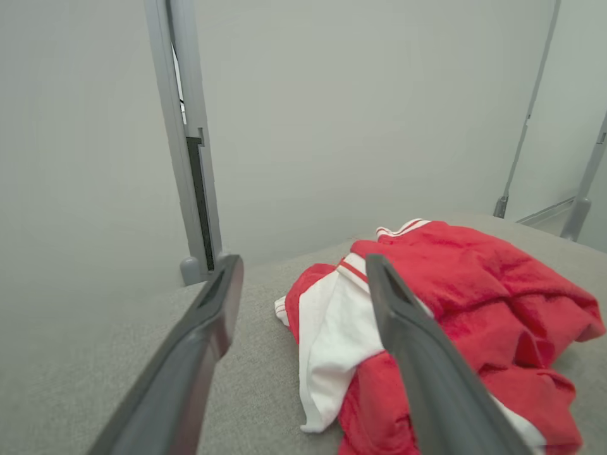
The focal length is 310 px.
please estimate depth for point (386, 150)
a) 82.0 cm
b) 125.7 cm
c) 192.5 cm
a) 82.0 cm
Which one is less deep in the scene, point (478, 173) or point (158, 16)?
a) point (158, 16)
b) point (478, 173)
a) point (158, 16)
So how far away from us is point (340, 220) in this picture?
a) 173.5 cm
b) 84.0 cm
b) 84.0 cm
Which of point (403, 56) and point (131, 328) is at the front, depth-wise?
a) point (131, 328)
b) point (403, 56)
a) point (131, 328)
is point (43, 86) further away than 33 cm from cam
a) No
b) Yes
b) Yes
